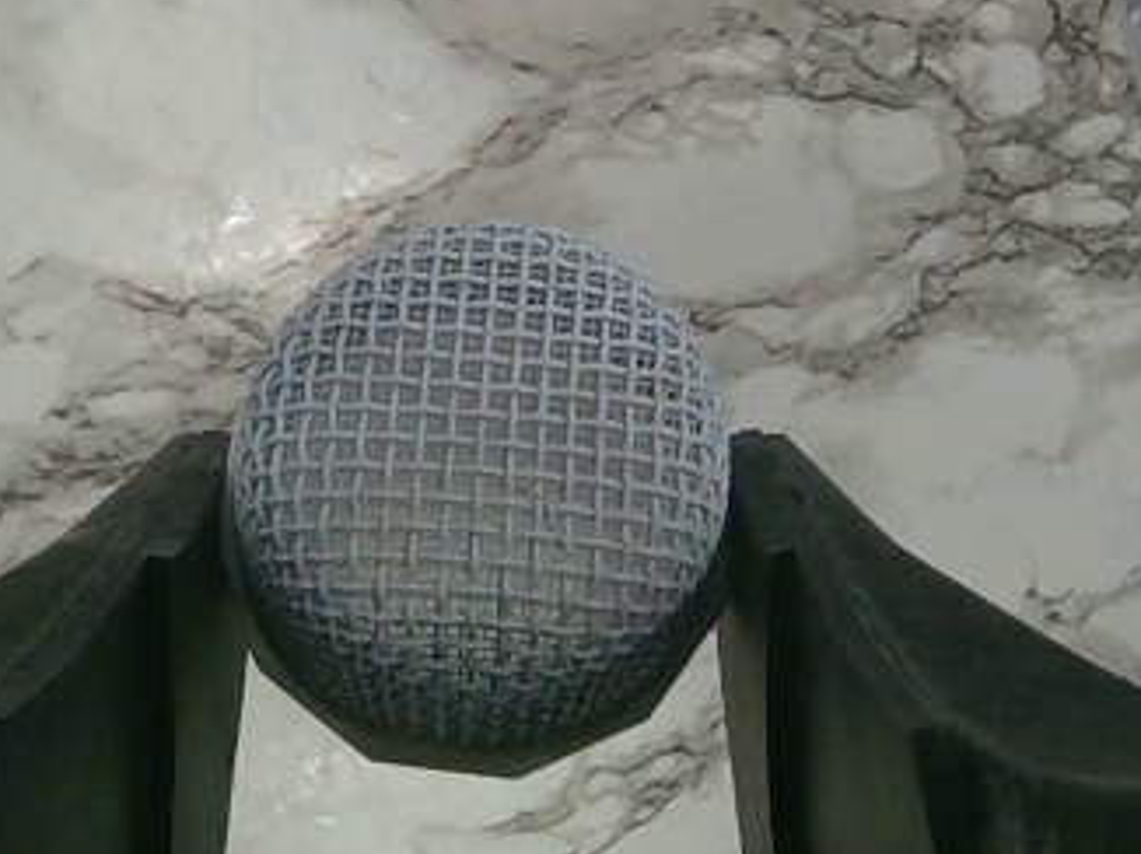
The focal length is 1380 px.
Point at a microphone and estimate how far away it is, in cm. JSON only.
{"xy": [481, 474], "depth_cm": 10.7}
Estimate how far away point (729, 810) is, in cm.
35.4
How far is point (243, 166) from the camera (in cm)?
32.3
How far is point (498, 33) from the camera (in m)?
0.345
